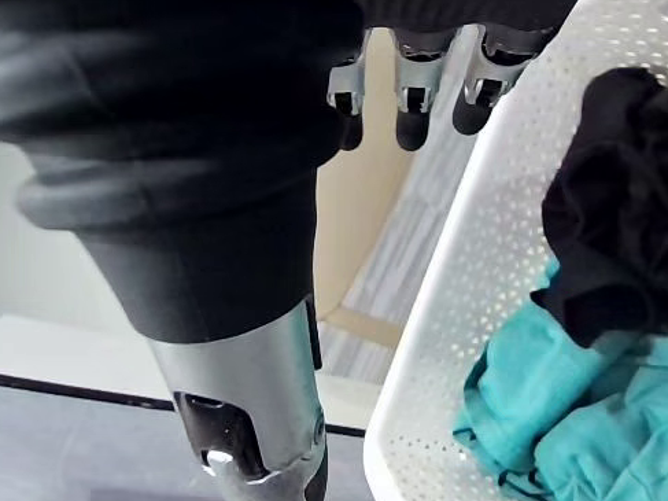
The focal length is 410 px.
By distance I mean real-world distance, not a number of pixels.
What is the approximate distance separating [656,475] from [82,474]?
0.485 meters

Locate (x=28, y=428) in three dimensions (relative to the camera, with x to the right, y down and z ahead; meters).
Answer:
(-0.290, 0.169, 0.404)

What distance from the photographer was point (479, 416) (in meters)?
0.296

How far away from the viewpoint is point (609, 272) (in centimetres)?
24.8

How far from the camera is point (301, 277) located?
0.244ft

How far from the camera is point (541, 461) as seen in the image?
0.839 feet

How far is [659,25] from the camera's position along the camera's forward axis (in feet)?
0.821

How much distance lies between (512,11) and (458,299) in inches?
10.55

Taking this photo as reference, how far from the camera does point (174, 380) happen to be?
7.6 centimetres

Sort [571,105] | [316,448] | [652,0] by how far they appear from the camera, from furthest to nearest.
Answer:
1. [571,105]
2. [652,0]
3. [316,448]

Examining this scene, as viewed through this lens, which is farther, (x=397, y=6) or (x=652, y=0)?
(x=652, y=0)

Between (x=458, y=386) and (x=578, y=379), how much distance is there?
98 mm

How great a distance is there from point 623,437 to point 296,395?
230 mm

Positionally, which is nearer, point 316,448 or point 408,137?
point 316,448

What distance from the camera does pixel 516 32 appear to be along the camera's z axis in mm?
105

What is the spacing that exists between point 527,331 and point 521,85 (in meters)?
0.182

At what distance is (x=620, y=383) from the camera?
9.68 inches

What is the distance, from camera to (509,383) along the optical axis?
0.285 meters

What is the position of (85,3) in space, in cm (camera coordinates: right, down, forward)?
(-2.6, -2.6, 4.3)

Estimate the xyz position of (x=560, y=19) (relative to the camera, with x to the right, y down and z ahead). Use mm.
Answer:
(50, -51, 90)

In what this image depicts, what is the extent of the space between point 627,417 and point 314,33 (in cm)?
27.2

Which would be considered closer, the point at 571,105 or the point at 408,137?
the point at 408,137

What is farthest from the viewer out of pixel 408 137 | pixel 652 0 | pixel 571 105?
pixel 571 105
